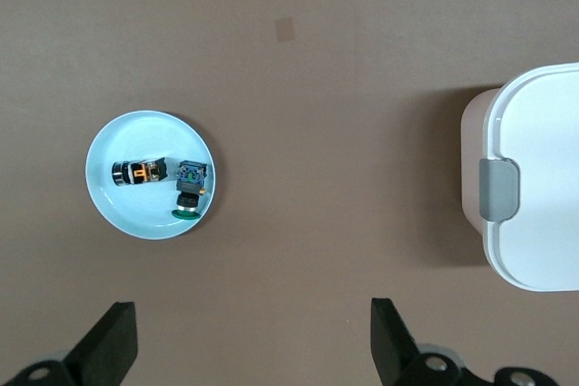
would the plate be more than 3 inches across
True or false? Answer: true
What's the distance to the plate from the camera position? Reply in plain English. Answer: Its depth is about 22.9 inches.
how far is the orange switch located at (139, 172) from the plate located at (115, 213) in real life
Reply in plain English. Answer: They're about 3.6 inches apart.
